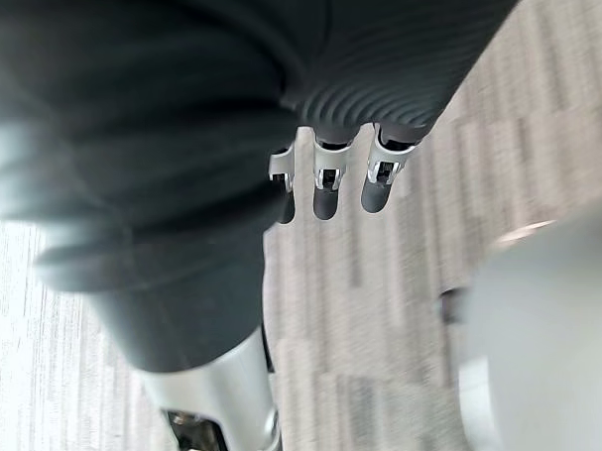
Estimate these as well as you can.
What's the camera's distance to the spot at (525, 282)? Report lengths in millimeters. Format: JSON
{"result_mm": 133}
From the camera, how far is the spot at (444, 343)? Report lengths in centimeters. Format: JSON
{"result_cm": 53.6}
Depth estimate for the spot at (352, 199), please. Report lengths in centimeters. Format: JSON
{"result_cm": 63.8}
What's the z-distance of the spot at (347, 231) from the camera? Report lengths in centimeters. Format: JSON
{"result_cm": 63.2}
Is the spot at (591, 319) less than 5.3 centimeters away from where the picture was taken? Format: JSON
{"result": false}
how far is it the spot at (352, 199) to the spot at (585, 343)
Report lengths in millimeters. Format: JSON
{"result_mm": 536}
